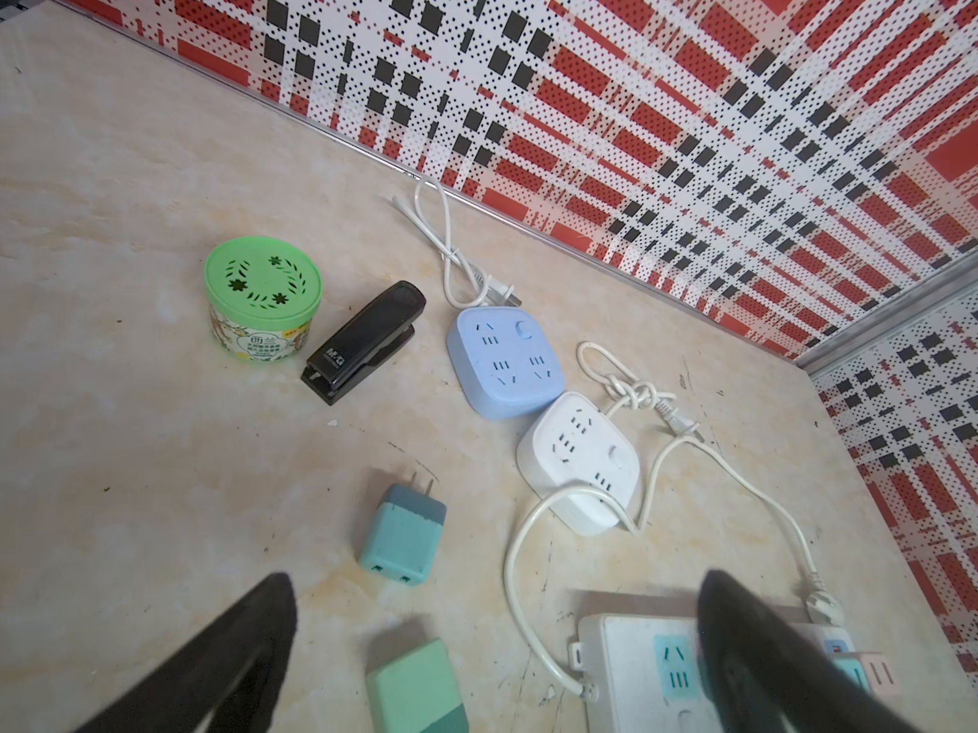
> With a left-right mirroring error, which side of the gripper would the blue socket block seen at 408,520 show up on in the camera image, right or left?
right
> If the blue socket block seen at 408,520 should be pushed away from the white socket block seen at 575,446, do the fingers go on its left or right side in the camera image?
right
